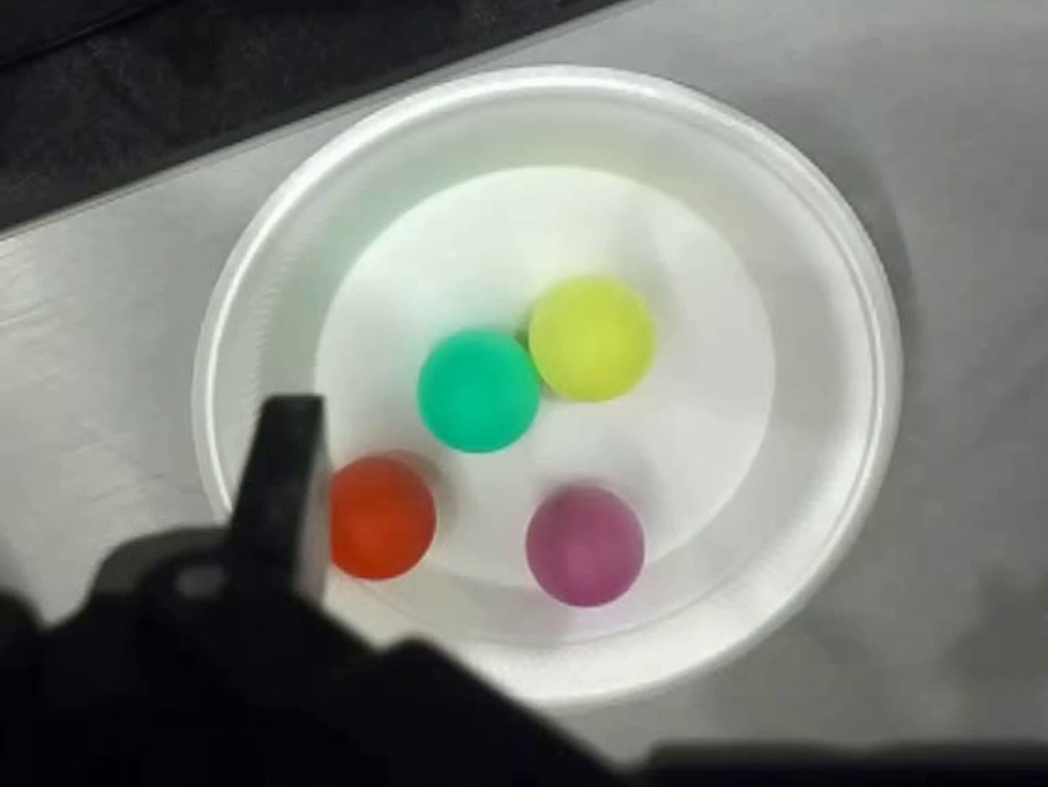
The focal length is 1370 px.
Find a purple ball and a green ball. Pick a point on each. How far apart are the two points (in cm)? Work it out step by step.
Purple ball: at (589, 529), depth ≈ 43.9 cm
Green ball: at (481, 395), depth ≈ 42.9 cm
Offset across the image ≈ 5.6 cm
Depth offset = 43.9 - 42.9 = 1.0 cm
Total distance = √(offset across the image² + depth offset²) = √(5.6² + 1.0²) = 5.7 cm
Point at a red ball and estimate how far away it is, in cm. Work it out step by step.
Pixel: (382, 501)
Opposite edges: (382, 457), (382, 578)
Size in the image = 578 - 457 = 121 px
Real size ≈ 3.9 cm
Distance from the camera = focal length × real size / size in the image = 1370 × 3.9 / 121 = 44.2 cm
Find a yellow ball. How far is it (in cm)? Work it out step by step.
Pixel: (589, 329)
Opposite edges: (527, 339), (652, 339)
Size in the image = 652 - 527 = 125 px
Real size ≈ 3.9 cm
Distance from the camera = focal length × real size / size in the image = 1370 × 3.9 / 125 = 42.7 cm
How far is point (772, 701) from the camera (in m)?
0.510
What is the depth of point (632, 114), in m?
0.408
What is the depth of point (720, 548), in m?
0.479
